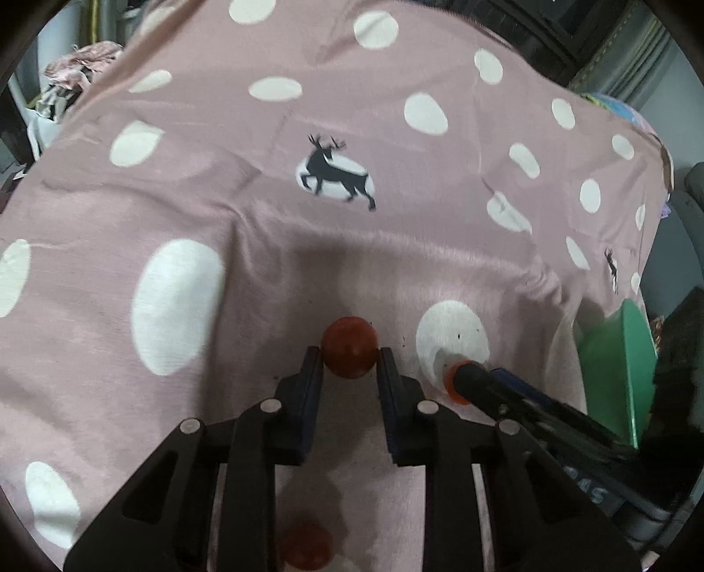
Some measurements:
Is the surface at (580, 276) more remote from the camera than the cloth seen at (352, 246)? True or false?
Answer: true
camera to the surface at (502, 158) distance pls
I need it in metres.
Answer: 0.328 m
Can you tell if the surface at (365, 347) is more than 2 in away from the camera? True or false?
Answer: true
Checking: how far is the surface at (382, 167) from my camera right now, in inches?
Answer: 9.5 in
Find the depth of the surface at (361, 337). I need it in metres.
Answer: 0.115 m
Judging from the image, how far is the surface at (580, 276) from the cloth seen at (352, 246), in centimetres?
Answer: 34.7 cm
